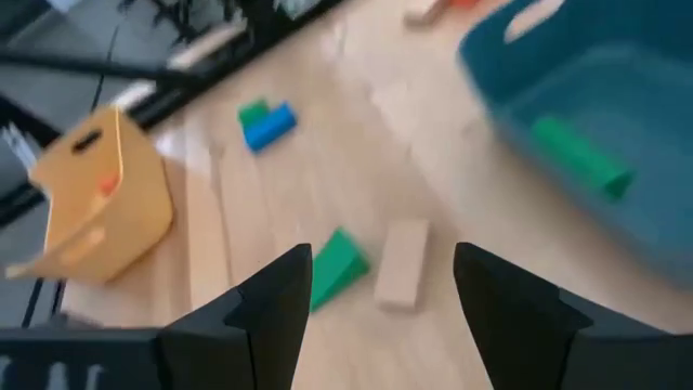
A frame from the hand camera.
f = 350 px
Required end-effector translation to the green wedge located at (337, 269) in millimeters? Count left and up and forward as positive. [18, -79, 117]
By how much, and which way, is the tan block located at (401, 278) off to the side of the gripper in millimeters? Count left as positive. -24
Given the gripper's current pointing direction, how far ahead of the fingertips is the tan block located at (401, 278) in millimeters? 99
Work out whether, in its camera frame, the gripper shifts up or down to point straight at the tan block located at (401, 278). down
